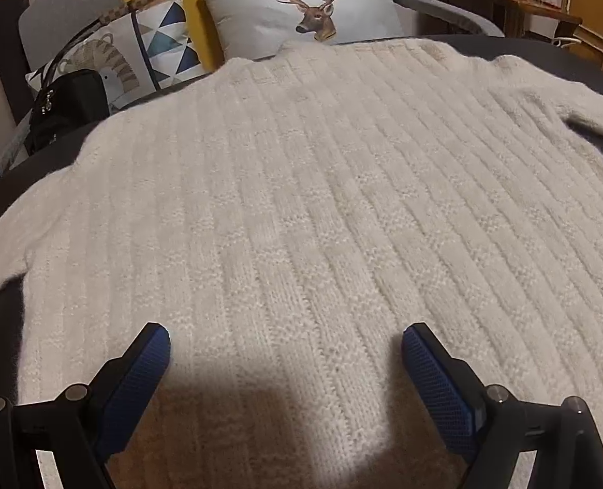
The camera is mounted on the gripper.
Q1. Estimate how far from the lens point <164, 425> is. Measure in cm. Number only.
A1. 10.8

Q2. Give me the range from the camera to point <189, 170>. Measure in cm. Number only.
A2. 21.1

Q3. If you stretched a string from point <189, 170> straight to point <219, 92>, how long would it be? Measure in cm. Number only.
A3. 12.1

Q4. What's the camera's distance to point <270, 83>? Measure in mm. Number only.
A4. 276

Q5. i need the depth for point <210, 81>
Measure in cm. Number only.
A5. 30.0

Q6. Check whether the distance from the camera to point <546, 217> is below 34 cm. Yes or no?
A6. Yes

